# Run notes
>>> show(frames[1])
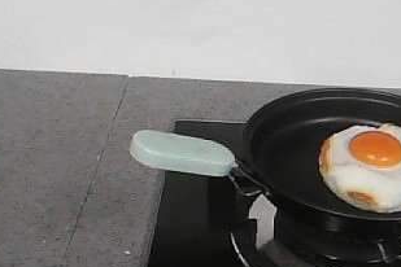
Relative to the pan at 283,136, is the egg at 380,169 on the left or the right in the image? right
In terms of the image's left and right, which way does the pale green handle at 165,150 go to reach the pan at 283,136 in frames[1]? right
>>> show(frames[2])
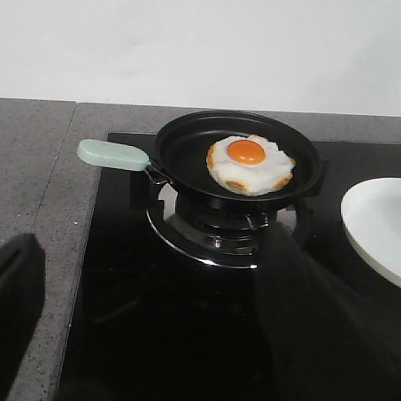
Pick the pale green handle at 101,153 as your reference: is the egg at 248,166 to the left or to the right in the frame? right
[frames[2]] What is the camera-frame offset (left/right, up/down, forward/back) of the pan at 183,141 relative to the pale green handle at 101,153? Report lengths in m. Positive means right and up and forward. (0.076, 0.017, 0.110)
